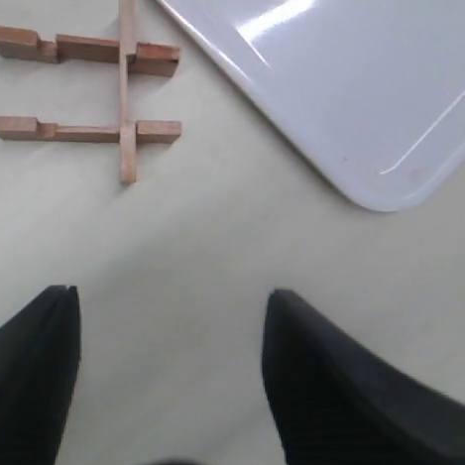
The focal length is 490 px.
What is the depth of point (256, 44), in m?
0.222
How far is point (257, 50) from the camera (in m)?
0.223
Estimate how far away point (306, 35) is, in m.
0.225
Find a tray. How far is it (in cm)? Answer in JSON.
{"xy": [338, 89], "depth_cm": 22.8}
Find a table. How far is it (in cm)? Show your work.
Pixel: (161, 228)
Opposite edges: (179, 32), (179, 456)
Size in pixels = 456 − 32 = 424 px
Real size ≈ 19.2 cm
Distance from the camera = focal length × real size ÷ size in pixels = 490 × 19.2 ÷ 424 = 22.2 cm
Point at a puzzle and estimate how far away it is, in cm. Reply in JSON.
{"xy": [122, 94], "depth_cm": 19.9}
